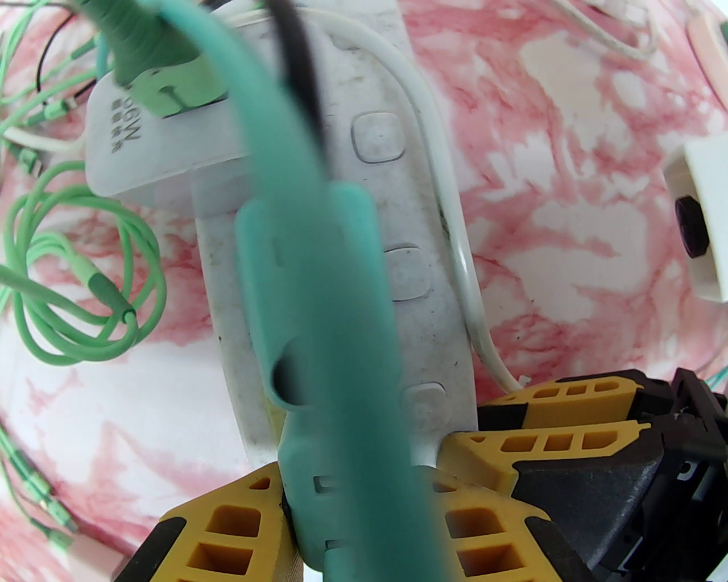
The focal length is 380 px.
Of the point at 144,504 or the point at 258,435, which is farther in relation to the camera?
the point at 144,504

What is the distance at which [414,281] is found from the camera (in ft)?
0.361

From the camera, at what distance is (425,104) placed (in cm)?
10.6

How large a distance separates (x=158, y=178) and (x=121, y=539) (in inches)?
7.66

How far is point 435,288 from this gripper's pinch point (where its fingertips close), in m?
0.059

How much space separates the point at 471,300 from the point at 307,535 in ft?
0.258

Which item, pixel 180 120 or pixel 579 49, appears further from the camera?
pixel 579 49

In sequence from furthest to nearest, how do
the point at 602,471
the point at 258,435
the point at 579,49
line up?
the point at 579,49 → the point at 258,435 → the point at 602,471

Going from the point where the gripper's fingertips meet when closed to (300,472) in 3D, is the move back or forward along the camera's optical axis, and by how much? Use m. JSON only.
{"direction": "back", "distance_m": 0.024}

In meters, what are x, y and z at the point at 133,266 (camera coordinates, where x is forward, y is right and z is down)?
(0.136, -0.089, -0.011)

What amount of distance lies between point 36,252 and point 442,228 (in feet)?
0.587

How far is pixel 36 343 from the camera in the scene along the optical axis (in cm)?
13.4

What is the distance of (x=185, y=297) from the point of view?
5.45 inches

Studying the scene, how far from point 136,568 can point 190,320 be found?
10.6 centimetres

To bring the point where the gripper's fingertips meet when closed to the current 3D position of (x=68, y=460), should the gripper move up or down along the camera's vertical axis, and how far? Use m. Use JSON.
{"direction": "down", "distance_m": 0.042}

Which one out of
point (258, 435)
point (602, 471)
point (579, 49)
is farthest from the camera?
point (579, 49)

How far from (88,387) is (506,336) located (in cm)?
18.5

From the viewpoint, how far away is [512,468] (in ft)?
0.260

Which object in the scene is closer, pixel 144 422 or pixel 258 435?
pixel 258 435

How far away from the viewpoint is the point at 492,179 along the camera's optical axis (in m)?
0.141

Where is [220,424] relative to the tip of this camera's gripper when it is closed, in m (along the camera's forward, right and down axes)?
(0.051, -0.048, 0.008)

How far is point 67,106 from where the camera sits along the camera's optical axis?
0.126 meters

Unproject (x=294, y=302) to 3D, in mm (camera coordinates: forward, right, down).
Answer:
(65, -10, 2)

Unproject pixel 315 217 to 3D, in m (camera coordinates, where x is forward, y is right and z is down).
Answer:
(0.063, -0.006, -0.012)

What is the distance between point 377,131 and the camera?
107mm

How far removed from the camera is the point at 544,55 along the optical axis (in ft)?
0.454

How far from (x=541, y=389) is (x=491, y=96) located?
0.395 ft
